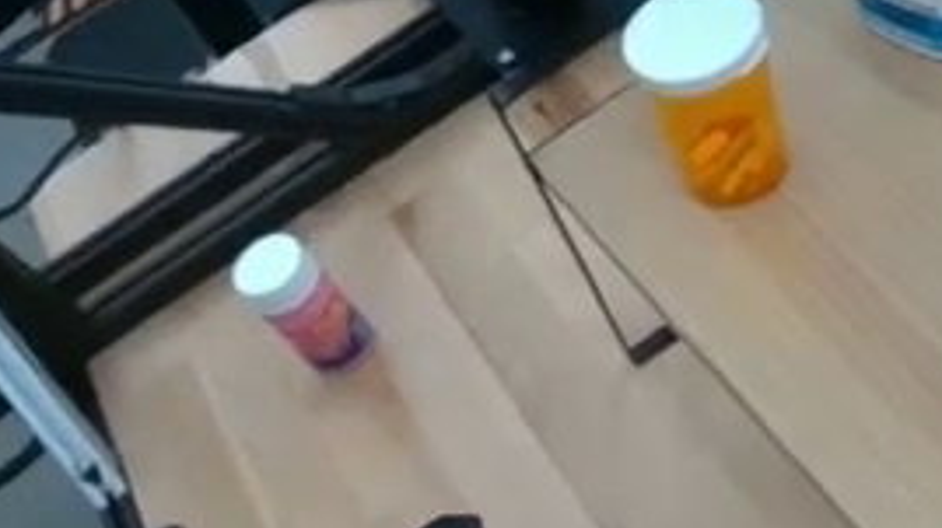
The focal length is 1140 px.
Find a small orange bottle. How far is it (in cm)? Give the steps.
Location: (698, 40)
Edge pixels: (656, 101), (773, 83)
Size in pixels = √((773 − 656)² + (101 − 83)²) = 118 px
Physical size ≈ 3.8 cm
Distance = focal length × physical size ÷ size in pixels = 1140 × 3.8 ÷ 118 = 36.7 cm
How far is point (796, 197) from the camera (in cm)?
39.2
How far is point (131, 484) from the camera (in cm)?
61.2
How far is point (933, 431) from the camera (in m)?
0.33
